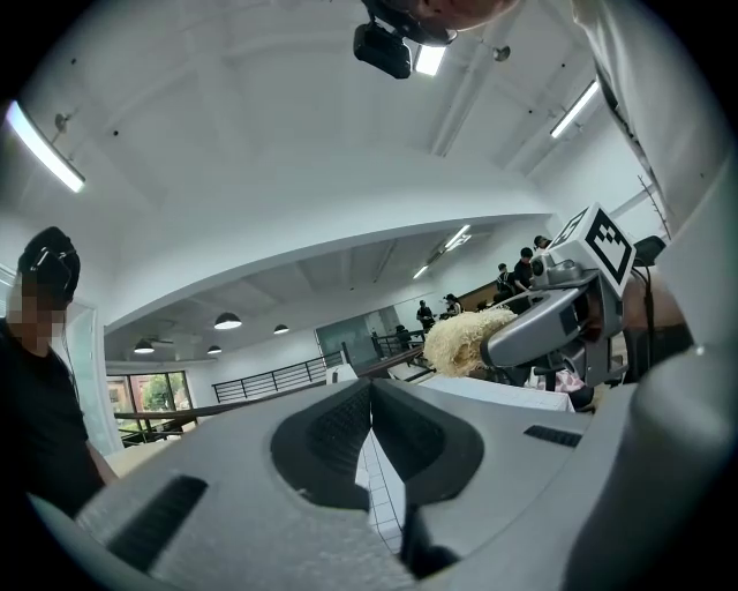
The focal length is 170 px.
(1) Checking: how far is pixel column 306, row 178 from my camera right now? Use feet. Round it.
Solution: 6 ft
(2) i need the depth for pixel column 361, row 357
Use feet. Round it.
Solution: 20 ft
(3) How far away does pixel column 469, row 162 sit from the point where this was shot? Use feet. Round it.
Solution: 8 ft
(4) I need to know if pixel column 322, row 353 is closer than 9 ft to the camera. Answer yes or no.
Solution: No
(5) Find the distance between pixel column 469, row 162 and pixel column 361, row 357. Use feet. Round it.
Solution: 21 ft
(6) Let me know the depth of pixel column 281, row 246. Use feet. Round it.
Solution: 5 ft
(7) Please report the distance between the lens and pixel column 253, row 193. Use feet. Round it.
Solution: 5 ft
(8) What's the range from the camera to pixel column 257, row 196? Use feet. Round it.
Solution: 5 ft
